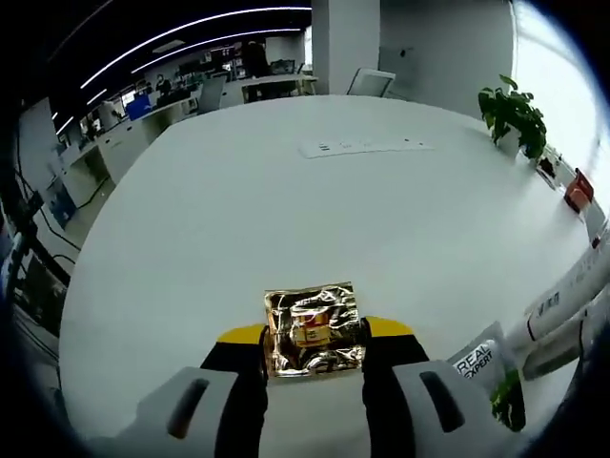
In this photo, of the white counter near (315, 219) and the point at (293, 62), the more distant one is the point at (293, 62).
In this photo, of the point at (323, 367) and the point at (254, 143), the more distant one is the point at (254, 143).
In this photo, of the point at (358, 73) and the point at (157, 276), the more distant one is the point at (358, 73).
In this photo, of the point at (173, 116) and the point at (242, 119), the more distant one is the point at (173, 116).
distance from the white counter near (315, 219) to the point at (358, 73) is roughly 924 millimeters
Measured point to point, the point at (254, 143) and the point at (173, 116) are 2466 millimeters apart.
